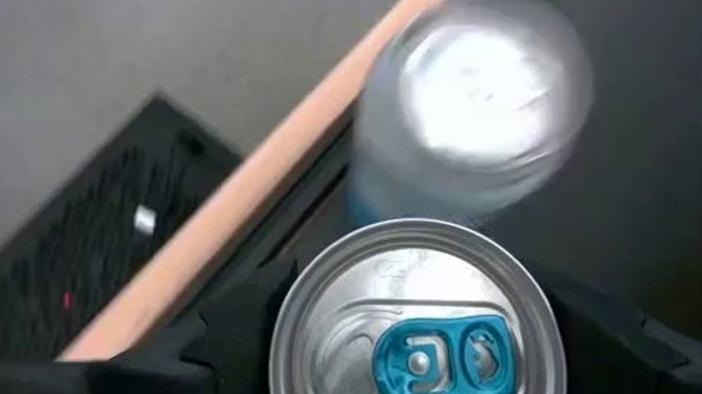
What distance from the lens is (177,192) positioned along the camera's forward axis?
46.7 centimetres

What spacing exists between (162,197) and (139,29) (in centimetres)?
94.0

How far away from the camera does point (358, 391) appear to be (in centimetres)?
6.8

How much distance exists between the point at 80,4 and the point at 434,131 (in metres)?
1.420

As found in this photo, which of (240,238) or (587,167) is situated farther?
(587,167)

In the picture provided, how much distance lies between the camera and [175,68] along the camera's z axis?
1176mm

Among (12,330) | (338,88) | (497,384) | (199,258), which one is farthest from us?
(12,330)

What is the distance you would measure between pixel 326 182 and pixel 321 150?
1.9 cm

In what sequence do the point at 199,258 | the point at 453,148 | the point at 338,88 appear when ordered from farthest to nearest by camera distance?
the point at 338,88 → the point at 199,258 → the point at 453,148

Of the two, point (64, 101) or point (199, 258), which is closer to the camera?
point (199, 258)

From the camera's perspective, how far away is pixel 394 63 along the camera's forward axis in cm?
13.2

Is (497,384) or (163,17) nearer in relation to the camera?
(497,384)

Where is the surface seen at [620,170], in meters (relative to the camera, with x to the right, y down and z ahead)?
(0.155, -0.015, 0.259)

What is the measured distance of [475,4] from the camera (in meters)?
0.138

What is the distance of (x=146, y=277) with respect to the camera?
223 millimetres

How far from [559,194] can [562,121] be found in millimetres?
136

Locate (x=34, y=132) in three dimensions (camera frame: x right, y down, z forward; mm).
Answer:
(-760, -155, 1113)

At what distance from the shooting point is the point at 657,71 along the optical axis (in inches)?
11.07

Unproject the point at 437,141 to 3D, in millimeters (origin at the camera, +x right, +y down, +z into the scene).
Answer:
(24, -15, 126)

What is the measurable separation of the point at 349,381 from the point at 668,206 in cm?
26.1

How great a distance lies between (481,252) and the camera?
0.255 ft

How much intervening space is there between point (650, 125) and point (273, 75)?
3.342ft

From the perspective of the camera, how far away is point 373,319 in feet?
0.236
